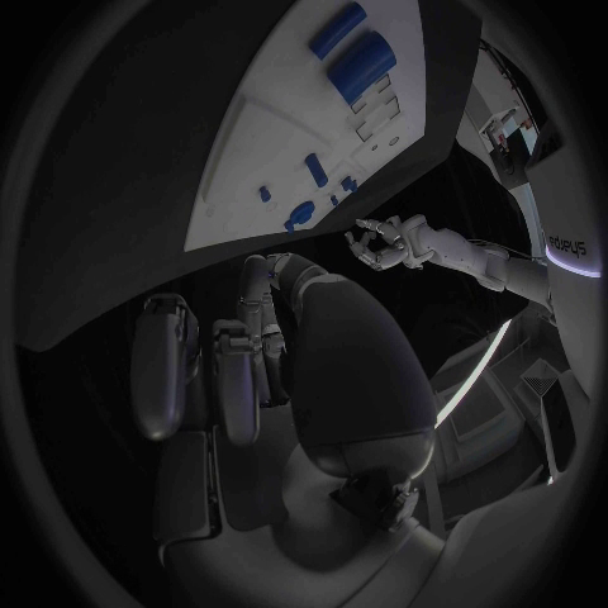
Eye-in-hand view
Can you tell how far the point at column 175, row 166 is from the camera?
Approximately 0.114m.
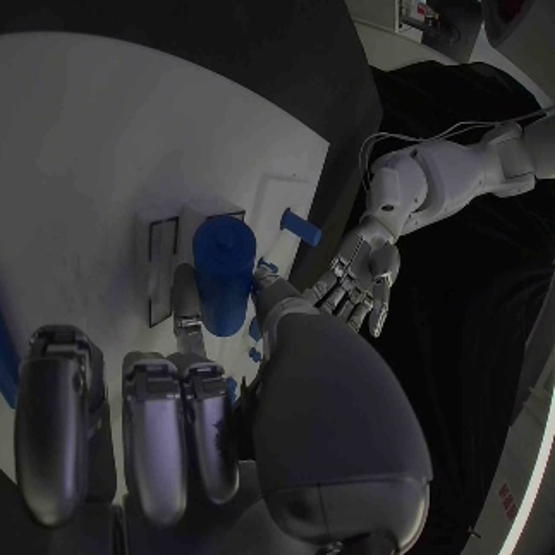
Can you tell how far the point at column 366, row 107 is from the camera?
Approximately 0.429m.
